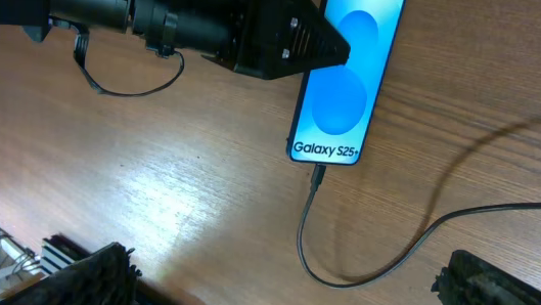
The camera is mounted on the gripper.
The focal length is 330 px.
<question>What distance separates the point at (297, 190) from the camera? [cm] Reply in plain English.</question>
<answer>Maybe 34.9 centimetres.</answer>
<question>What's the camera's distance to the point at (48, 145)? [cm] Reply in plain English.</question>
<answer>54.8 centimetres or so.</answer>
<question>How far back from the lens is the point at (114, 16)? [cm] Reply in plain English.</question>
<answer>It's about 17.8 centimetres away.</answer>
